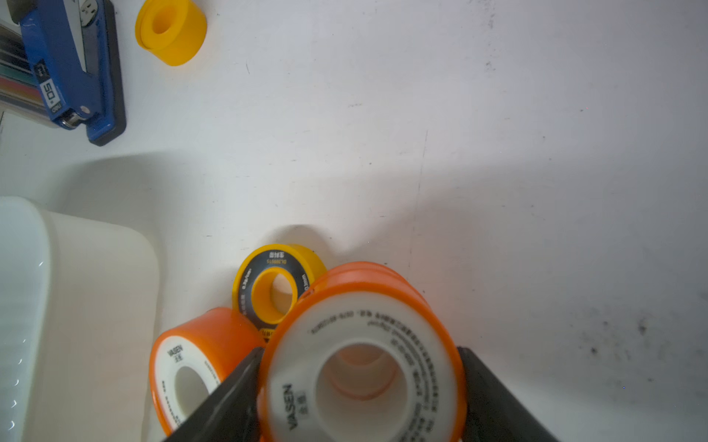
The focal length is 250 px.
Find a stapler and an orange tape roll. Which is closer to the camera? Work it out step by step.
Stapler: pixel (77, 77), depth ≈ 20.3 cm
Orange tape roll: pixel (200, 350), depth ≈ 11.9 cm
Comparison: 11.9 < 20.3
Closer to the camera: orange tape roll
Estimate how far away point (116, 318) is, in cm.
15.0
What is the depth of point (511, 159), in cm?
13.5
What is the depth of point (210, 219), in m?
0.181
